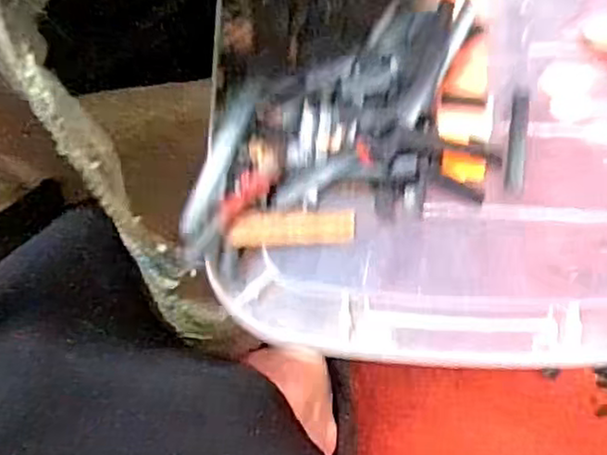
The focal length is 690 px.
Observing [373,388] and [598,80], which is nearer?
[598,80]

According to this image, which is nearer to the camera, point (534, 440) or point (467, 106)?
point (467, 106)

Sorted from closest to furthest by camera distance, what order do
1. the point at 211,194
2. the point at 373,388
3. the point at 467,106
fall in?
the point at 211,194 → the point at 467,106 → the point at 373,388

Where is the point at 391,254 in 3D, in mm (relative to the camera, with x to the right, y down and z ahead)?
(41, 13, 321)

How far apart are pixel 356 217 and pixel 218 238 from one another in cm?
6.4

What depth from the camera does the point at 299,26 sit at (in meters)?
0.326

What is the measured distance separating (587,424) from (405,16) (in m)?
0.476

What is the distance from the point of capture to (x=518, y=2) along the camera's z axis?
0.370 metres

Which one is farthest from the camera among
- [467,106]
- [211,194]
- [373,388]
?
[373,388]

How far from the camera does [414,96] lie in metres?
0.316

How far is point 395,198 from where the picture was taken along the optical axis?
1.055 feet

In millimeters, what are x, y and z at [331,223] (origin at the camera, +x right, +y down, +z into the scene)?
(13, -2, 318)

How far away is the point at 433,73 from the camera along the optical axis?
31.8 cm

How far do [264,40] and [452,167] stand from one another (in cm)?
10.7

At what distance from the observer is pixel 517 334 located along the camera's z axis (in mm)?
320

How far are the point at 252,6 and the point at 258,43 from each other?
1.9cm

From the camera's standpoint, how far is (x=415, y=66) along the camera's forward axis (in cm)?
31.8

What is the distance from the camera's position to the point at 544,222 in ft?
1.091

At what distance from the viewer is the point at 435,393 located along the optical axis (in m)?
0.645

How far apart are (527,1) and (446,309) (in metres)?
0.173

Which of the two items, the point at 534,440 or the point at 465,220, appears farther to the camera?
the point at 534,440

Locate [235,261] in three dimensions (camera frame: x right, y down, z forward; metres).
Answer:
(-0.031, 0.015, 0.310)

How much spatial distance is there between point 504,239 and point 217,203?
0.136 meters
